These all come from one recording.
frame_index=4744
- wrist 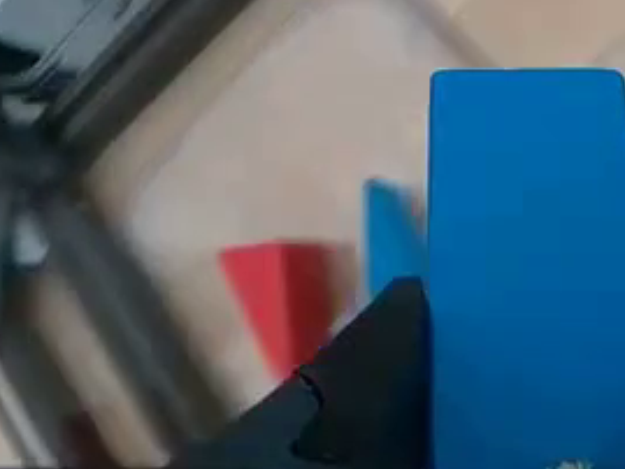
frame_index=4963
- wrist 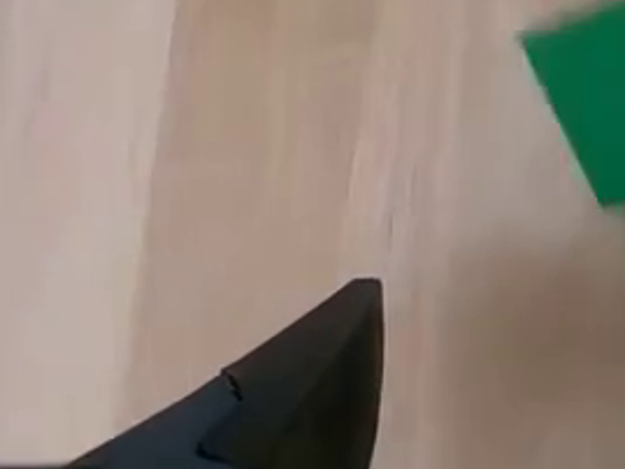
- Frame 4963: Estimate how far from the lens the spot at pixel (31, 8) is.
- Close to 18.8 cm.
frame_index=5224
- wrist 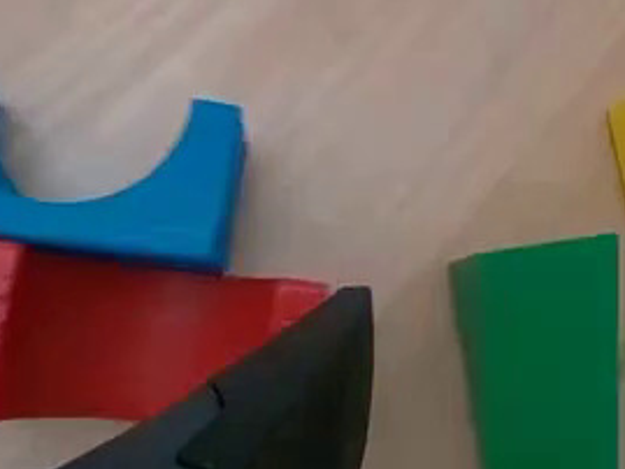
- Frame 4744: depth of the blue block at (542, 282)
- 8.9 cm, roughly.
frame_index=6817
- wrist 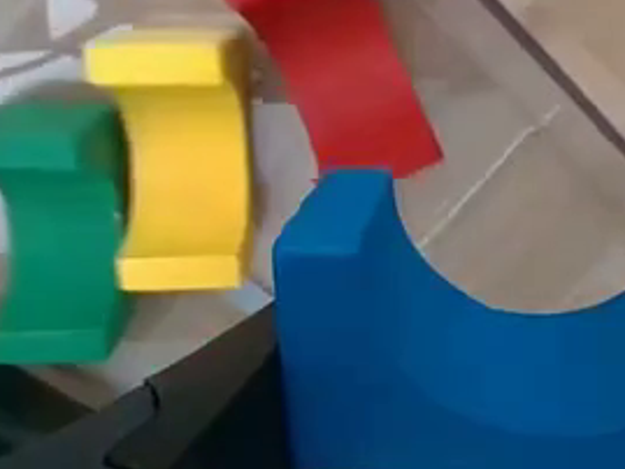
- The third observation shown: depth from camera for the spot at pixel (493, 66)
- Somewhere near 17.3 cm.
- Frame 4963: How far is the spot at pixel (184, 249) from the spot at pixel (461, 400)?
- Straight line: 6.8 cm.
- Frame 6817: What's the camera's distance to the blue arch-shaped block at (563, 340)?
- The camera is 9.3 cm from the blue arch-shaped block at (563, 340).
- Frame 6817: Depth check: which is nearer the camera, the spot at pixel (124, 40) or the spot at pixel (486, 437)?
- The spot at pixel (486, 437) is the nearer one.
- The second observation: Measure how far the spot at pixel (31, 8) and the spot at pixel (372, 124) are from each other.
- I'd say 9.1 cm.
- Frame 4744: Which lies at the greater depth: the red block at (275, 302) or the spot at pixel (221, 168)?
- The farther one is the spot at pixel (221, 168).
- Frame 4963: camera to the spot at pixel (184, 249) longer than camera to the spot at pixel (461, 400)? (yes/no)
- Yes
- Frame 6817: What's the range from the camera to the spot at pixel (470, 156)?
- The depth is 21.9 cm.
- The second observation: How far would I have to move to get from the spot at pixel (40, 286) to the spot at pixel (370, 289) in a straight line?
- Best guess: 10.9 cm.
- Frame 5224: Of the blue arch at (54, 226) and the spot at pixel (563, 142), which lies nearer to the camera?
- Looks like the blue arch at (54, 226).
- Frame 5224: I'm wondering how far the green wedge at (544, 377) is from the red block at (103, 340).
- My estimate is 8.6 cm.
